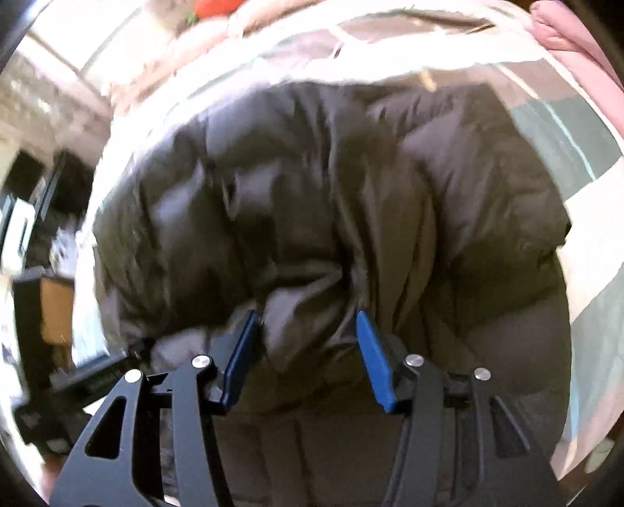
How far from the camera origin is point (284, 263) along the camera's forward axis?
0.493ft

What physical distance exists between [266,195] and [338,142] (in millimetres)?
57

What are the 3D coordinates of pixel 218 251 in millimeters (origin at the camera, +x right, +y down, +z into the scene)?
(-60, -2, 150)

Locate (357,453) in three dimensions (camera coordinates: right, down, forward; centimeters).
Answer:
(4.1, 17.2, 15.3)

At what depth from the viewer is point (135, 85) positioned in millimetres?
580

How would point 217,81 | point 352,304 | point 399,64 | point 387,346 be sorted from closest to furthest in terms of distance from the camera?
point 387,346, point 352,304, point 399,64, point 217,81

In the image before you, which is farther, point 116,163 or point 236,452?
point 116,163

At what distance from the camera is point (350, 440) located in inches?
6.32

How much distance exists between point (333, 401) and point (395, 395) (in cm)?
13.8

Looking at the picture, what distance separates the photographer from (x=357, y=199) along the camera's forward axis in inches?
5.60

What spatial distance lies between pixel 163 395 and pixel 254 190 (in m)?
0.122

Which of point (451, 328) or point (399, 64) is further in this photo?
point (399, 64)

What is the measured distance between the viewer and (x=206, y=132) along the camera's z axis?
160 mm

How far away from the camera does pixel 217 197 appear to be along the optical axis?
0.151 metres

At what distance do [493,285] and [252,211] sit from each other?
21.1 centimetres

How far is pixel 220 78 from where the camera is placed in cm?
47.3

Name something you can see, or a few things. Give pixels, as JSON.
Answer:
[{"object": "pink quilt", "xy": [573, 51]}]

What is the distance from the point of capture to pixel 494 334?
0.162 meters
